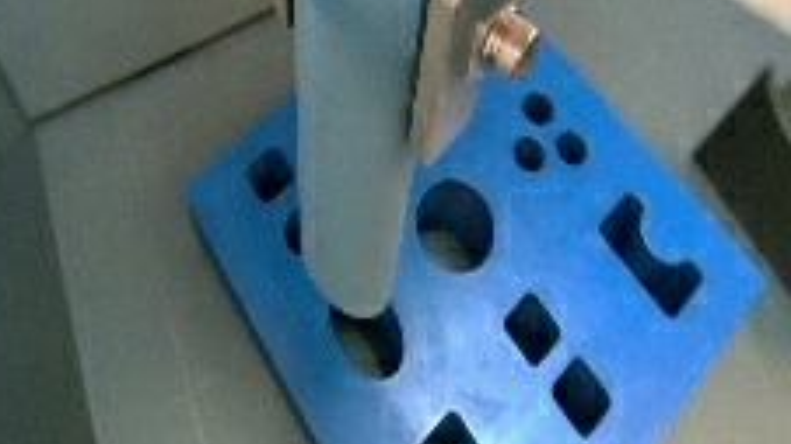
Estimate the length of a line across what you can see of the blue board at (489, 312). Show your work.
Real size ≈ 23.8 cm
Opposite edges: (303, 419), (692, 197)
Size in the image = √((692 - 303)² + (419 - 197)²) = 448 px
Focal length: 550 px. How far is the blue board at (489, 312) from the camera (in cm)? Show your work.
Depth = focal length × real size / size in the image = 550 × 23.8 / 448 = 29.2 cm
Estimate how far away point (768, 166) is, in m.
0.33
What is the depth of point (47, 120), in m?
0.38
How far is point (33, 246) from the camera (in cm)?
32.5
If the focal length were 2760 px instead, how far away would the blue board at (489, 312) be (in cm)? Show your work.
Depth = focal length × real size / size in the image = 2760 × 23.8 / 448 = 146.6 cm
